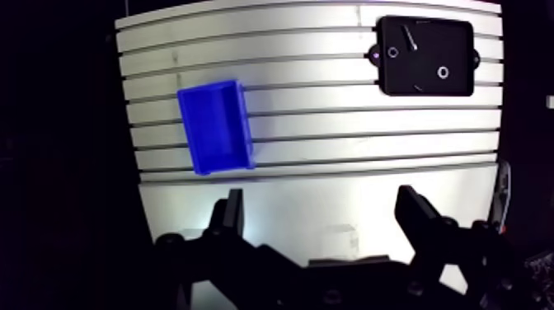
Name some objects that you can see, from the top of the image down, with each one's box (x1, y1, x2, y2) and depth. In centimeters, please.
metal ring: [437, 66, 449, 79]; 52.5 cm
blue plastic bin: [177, 80, 255, 175]; 58.8 cm

